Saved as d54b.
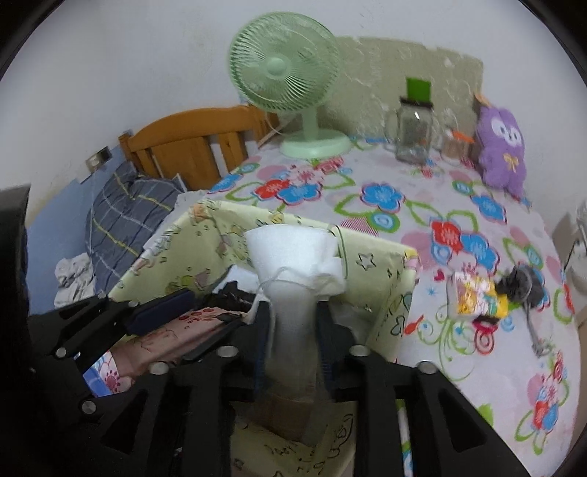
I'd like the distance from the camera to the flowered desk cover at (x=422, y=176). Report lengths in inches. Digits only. 14.5
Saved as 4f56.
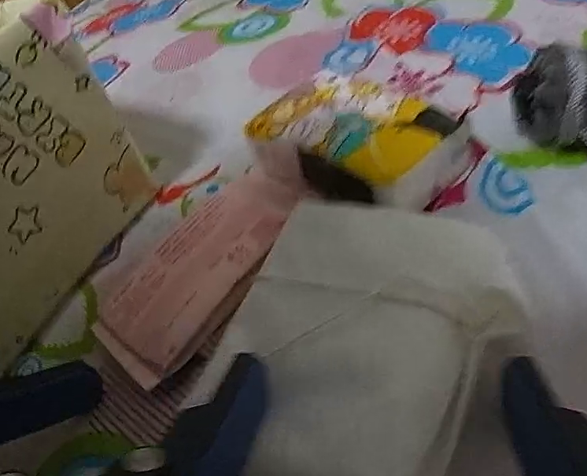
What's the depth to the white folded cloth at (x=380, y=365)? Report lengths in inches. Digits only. 4.3
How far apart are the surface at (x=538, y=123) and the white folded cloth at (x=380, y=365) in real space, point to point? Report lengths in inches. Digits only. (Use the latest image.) 4.5
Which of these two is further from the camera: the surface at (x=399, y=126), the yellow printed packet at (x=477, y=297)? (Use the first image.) surface at (x=399, y=126)
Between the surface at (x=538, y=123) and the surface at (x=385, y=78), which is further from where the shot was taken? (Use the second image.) surface at (x=385, y=78)
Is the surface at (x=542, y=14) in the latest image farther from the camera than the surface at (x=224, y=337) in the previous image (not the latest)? yes
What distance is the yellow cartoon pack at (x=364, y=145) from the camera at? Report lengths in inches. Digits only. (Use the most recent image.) 6.1
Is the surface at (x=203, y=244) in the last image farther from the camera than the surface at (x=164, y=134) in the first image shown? no
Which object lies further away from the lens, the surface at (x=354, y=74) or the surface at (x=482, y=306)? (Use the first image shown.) surface at (x=354, y=74)
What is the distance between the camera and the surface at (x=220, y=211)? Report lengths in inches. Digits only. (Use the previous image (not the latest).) 8.0
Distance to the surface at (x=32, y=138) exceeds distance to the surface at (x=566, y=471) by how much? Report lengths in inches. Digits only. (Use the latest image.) 2.8
